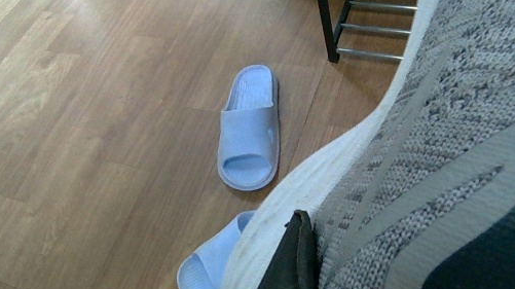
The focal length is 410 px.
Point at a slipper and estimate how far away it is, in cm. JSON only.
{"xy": [249, 146], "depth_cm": 63.9}
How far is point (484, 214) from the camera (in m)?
0.058
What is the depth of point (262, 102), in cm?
70.9
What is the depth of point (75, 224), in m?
0.691
